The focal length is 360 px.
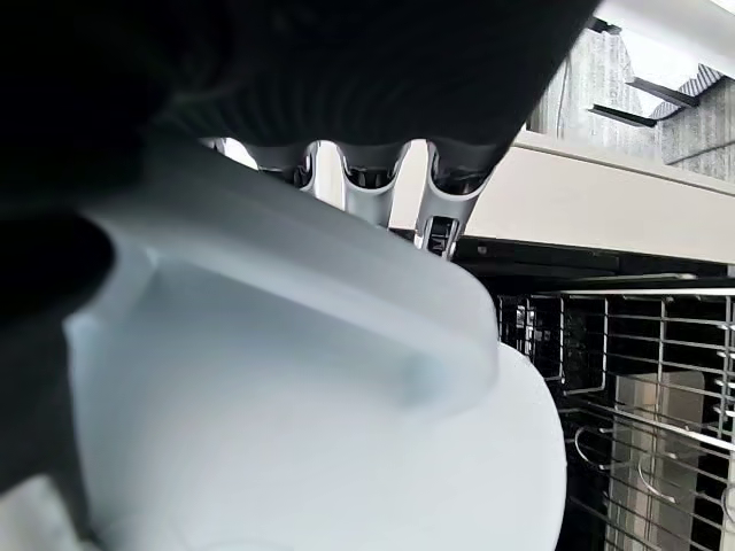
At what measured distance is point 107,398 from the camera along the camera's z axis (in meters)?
0.075

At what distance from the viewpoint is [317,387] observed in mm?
82

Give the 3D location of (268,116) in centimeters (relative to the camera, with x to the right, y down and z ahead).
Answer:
(-1.3, -2.8, 5.7)

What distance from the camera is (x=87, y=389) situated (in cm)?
7.3

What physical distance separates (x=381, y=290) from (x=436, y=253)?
0.239 feet

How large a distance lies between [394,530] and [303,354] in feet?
0.192

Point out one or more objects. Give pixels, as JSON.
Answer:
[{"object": "mug", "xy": [286, 390]}]

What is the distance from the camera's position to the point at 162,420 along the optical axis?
79mm

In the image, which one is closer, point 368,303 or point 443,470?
point 368,303

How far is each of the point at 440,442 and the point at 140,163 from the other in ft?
0.297

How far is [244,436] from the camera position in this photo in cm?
8.4

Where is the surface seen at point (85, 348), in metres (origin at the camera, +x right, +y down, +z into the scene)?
(-0.049, 0.010, 0.067)

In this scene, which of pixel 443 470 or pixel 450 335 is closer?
pixel 450 335

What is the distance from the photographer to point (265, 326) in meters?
0.072

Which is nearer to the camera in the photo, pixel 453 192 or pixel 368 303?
pixel 368 303

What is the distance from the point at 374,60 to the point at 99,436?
8.8cm

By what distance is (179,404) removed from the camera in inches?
3.08

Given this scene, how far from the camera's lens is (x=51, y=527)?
0.077 metres
